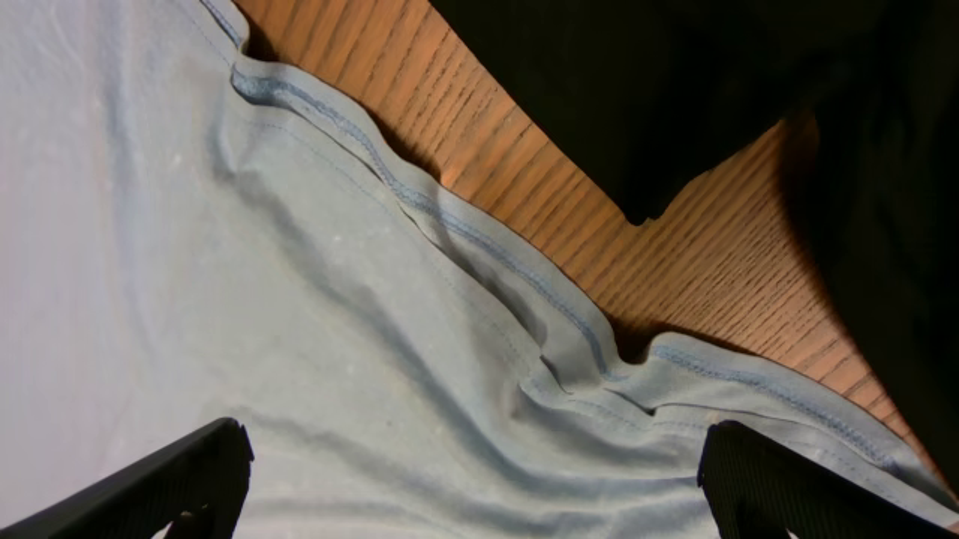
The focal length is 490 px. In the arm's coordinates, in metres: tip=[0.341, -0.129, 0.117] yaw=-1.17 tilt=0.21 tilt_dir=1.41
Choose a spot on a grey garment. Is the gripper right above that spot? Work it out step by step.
Grey garment: pixel (255, 277)
Going straight down, the gripper lands at: (526, 260)
Error right in the image ≈ -0.133 m
Error up in the image ≈ -0.017 m
Image right, in the arm's axes = (cos(yaw), sin(yaw)) = (cos(-1.17), sin(-1.17)) = (0.390, -0.921)
Image up, in the arm's axes = (-sin(yaw), cos(yaw)) = (0.921, 0.390)
Move = error right × image right + error up × image up = -0.133 × (0.390, -0.921) + (-0.017) × (0.921, 0.390) = (-0.068, 0.116) m
Target = tip + move = (0.341, -0.129) + (-0.068, 0.116) = (0.273, -0.013) m
Distance to move = √((-0.068)² + 0.116²) = 0.134 m
Lined up (within 0.02 m)? 0.134 ≥ 0.02, so no
